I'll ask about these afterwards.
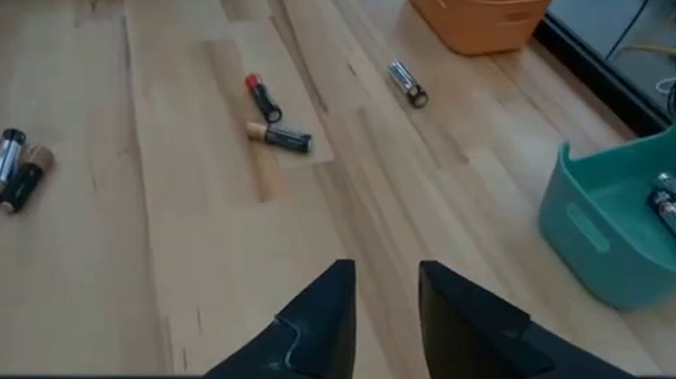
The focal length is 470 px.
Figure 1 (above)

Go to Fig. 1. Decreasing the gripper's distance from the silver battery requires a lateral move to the left.
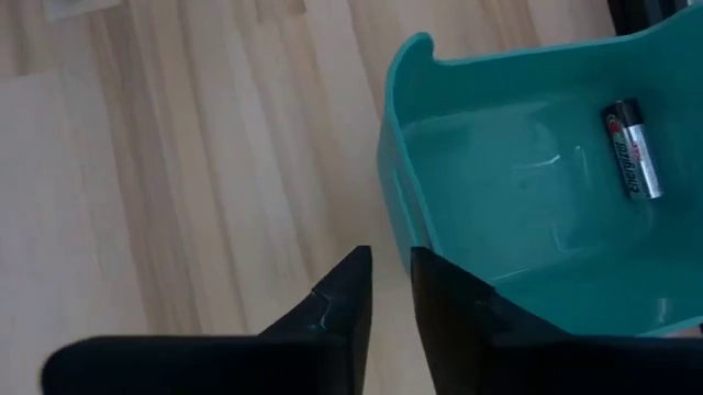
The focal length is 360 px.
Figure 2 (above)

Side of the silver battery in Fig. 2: right.
